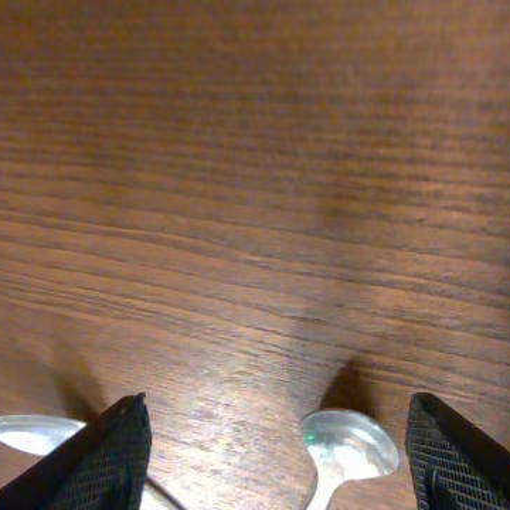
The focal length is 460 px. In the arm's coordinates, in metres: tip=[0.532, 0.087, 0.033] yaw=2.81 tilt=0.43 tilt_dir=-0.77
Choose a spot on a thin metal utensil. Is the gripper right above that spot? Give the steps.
Thin metal utensil: pixel (352, 446)
Going straight down, the gripper lands at: (326, 348)
Error right in the image: about 0.010 m
Error up in the image: about -0.024 m
Image right, in the arm's axes = (cos(yaw), sin(yaw)) = (cos(2.81), sin(2.81)) = (-0.946, 0.326)
Image up, in the arm's axes = (-sin(yaw), cos(yaw)) = (-0.326, -0.946)
Move = error right * image right + error up * image up = 0.010 * (-0.946, 0.326) + (-0.024) * (-0.326, -0.946) = (-0.002, 0.026) m
New position = tip + move = (0.532, 0.087) + (-0.002, 0.026) = (0.530, 0.113) m
Distance to move = sqrt((-0.002)^2 + 0.026^2) = 0.026 m
Lined up (within 0.02 m)? 0.026 >= 0.02, so no
